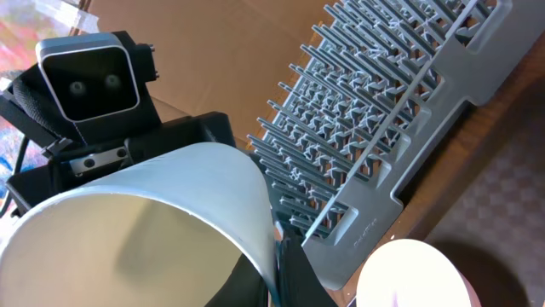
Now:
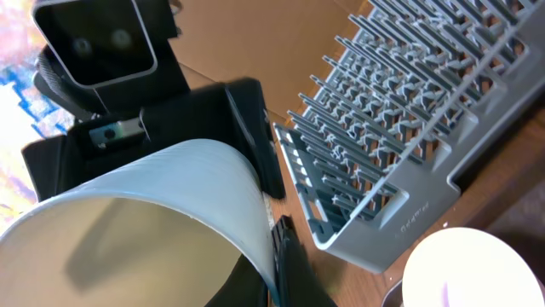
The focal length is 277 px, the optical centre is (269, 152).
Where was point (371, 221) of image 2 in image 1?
[326, 238]
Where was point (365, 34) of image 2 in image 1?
[317, 62]
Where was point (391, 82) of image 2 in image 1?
[340, 106]
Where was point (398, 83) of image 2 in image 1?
[346, 107]
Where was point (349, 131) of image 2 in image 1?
[305, 153]
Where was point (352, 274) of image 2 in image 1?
hidden
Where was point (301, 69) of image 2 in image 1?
[258, 98]
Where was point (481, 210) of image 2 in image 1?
[420, 221]
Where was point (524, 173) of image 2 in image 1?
[451, 185]
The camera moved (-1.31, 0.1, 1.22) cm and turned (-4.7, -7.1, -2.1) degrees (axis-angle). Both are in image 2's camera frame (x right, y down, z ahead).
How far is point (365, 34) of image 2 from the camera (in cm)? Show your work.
Same point in image 1: (317, 62)
Lens distortion: small
Corrected for the turn = (317, 62) rotated by (4.7, 7.1, 2.1) degrees = (359, 35)
Parallax in x = 359 − 365 = -6 px, too small to triangulate
Depth by eye ≈ 62.3 cm
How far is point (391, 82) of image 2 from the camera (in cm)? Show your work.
Same point in image 1: (340, 106)
Lens distortion: small
Corrected for the turn = (340, 106) rotated by (4.7, 7.1, 2.1) degrees = (382, 83)
Parallax in x = 382 − 391 = -9 px, too small to triangulate
Depth by eye ≈ 51.7 cm
